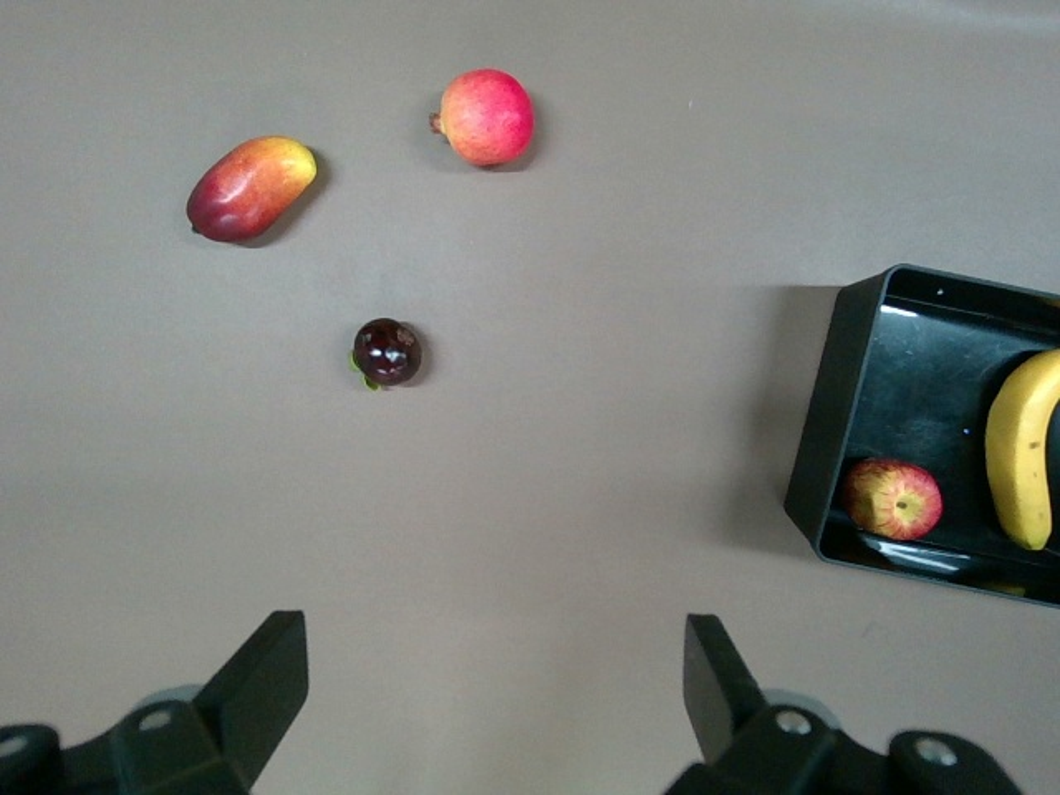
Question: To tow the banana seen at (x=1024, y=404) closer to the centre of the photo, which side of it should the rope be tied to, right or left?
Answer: left

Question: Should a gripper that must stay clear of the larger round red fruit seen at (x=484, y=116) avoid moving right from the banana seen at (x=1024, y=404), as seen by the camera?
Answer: no

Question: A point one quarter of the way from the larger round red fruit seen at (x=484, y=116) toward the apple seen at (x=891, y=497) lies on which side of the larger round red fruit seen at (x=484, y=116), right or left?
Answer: right

